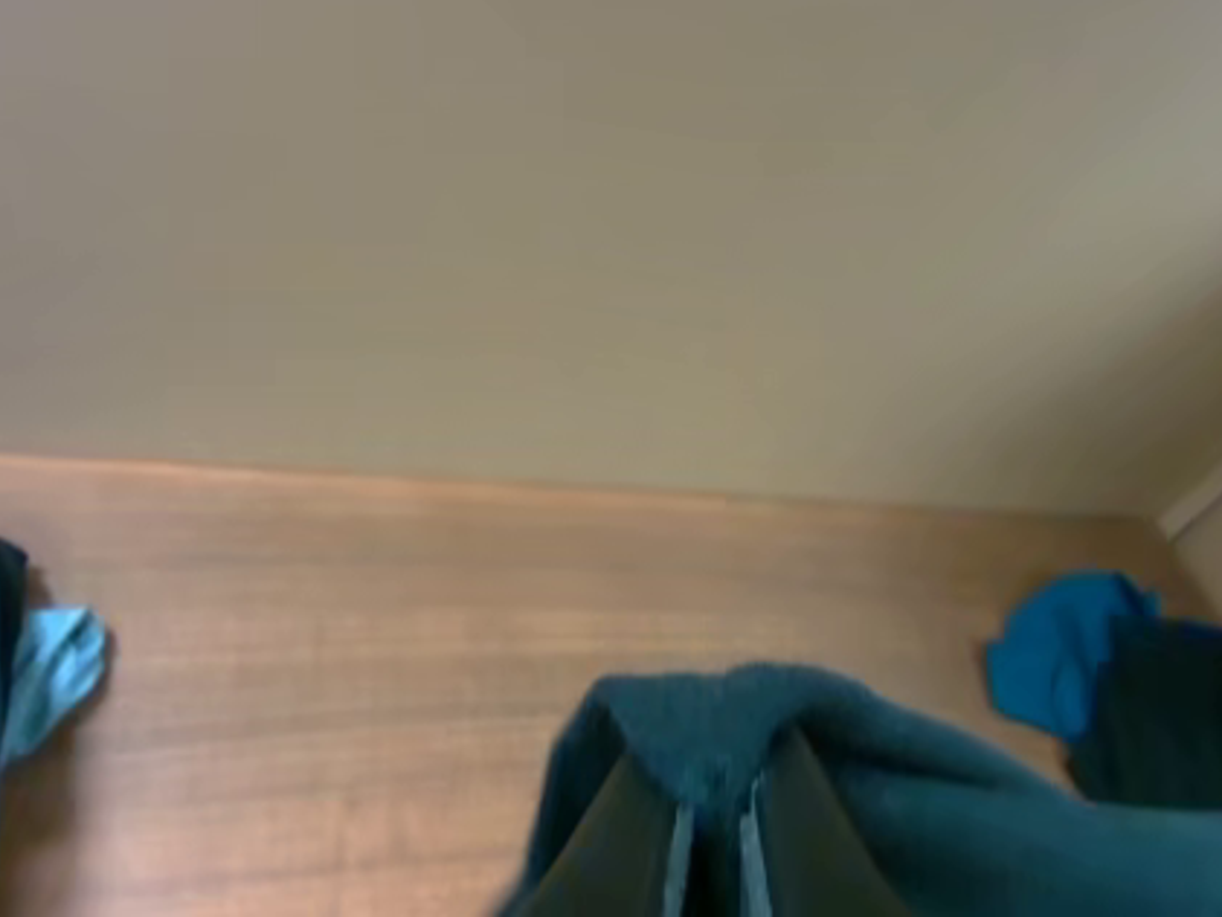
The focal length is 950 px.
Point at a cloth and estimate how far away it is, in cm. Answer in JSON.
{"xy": [1211, 732], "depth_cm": 90.7}
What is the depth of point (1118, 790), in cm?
82.0
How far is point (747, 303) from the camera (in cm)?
74.8
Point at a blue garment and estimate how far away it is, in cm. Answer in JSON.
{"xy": [59, 668], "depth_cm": 58.0}
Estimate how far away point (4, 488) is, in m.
0.685
